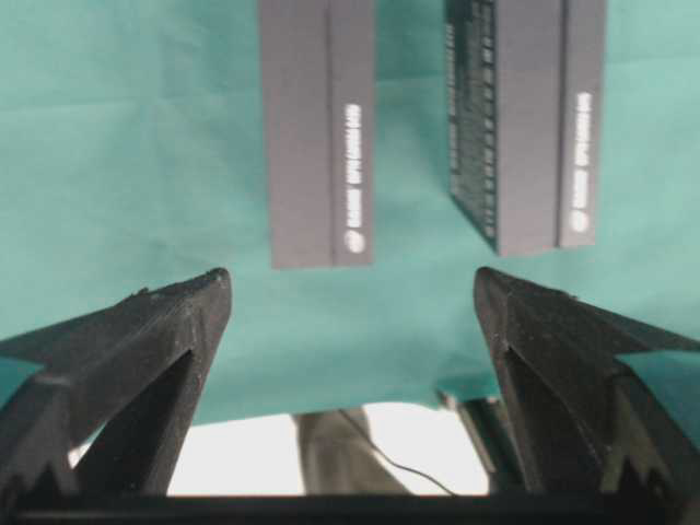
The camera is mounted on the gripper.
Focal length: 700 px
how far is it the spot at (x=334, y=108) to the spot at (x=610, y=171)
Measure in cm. 23.0 cm
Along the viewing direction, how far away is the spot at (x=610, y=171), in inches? 18.2 in
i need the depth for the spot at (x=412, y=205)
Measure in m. 0.452 m
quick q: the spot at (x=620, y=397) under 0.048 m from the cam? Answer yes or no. No
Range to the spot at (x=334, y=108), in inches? 12.8 in
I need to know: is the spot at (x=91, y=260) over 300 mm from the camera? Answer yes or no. Yes
